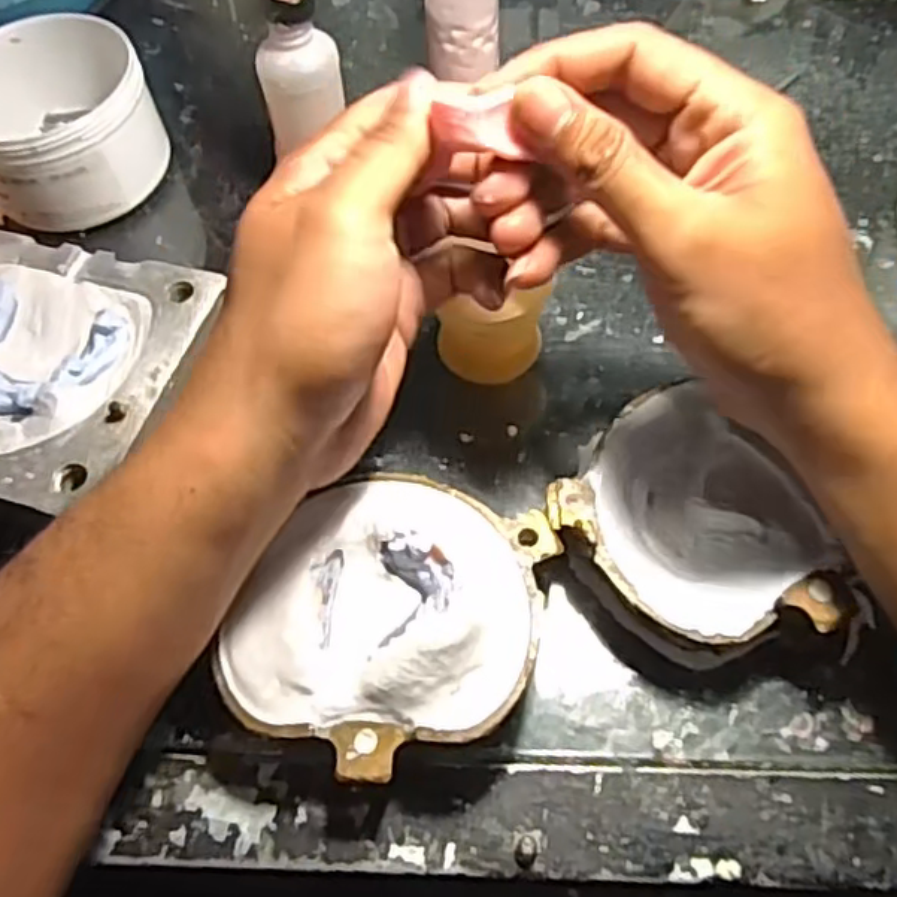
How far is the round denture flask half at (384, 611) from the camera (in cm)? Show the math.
Opposite edges: (218, 632), (538, 632)
Actual span ≈ 10.9 cm
Span in the image = 538 − 218 = 320 px
Focal length ≈ 880 px
Depth = focal length × actual span / span in the image = 880 × 10.9 / 320 = 30.0 cm
